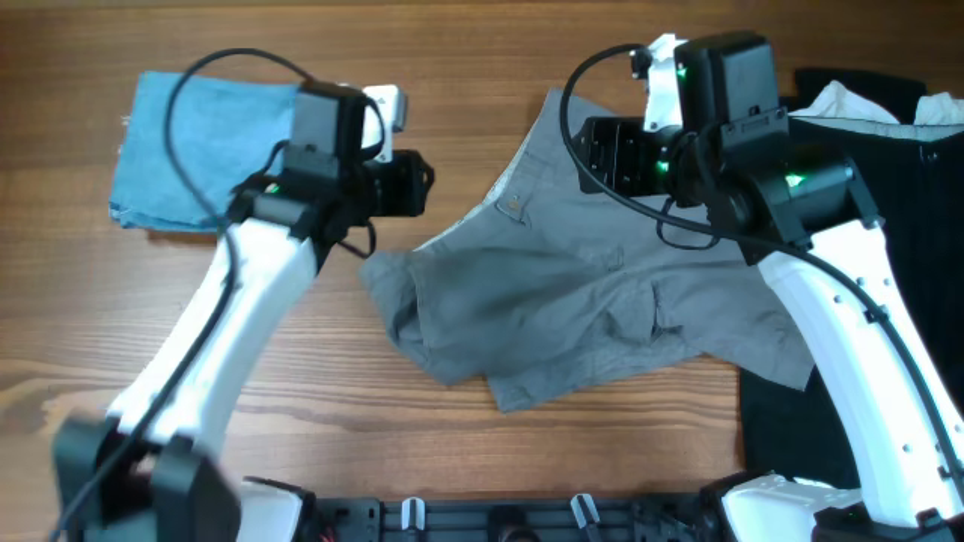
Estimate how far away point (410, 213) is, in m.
0.689
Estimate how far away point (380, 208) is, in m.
0.675
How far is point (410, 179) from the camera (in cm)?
68.0
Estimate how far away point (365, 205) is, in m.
0.645
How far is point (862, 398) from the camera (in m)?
0.413
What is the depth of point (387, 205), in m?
0.685
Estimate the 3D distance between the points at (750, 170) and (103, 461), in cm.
45.5
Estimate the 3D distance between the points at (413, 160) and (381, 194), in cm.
4.7
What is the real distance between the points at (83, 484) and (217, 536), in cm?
8.9
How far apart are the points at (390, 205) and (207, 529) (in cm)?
35.9
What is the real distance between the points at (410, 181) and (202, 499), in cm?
36.5
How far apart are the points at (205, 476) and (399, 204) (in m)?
0.352
